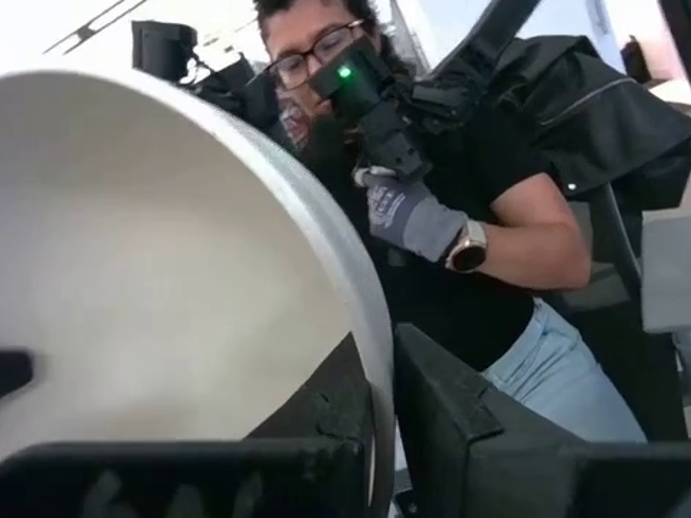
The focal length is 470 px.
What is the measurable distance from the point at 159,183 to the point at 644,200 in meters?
0.940

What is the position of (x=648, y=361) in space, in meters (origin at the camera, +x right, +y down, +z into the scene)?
(0.486, 0.165, 0.745)

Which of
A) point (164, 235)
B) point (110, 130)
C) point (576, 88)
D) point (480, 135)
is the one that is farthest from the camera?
point (576, 88)

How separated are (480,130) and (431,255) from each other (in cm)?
22.2

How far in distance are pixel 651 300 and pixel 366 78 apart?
0.506 metres

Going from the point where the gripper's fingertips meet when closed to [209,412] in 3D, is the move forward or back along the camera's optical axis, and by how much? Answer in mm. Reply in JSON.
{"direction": "forward", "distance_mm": 43}

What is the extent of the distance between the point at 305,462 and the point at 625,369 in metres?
0.854

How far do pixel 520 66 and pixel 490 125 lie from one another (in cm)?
24.7

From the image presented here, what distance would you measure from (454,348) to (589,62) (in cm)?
52.4

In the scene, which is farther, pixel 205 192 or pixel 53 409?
pixel 53 409

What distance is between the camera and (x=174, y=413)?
156 millimetres

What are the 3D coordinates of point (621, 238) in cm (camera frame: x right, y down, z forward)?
(50.5, -3.8, 85.4)

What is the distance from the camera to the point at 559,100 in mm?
803

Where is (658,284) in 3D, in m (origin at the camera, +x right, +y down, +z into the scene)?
(0.446, 0.036, 0.663)

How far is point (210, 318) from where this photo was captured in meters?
0.154

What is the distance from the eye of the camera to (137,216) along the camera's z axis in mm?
147

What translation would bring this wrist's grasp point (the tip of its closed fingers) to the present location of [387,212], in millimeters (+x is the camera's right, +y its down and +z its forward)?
(39, -73, 425)

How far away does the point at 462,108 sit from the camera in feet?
1.680

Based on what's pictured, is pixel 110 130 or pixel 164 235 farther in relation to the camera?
pixel 164 235

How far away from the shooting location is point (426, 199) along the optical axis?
0.532m

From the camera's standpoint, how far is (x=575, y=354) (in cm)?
72.9

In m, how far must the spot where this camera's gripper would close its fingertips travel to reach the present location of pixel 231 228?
0.060

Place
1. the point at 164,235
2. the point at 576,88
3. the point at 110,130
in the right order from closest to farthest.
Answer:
the point at 110,130 → the point at 164,235 → the point at 576,88

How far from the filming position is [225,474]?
35 millimetres

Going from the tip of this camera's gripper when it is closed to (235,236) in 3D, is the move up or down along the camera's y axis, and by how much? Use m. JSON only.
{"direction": "up", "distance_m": 0.027}

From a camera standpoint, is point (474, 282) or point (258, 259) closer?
point (258, 259)

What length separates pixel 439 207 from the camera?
20.93 inches
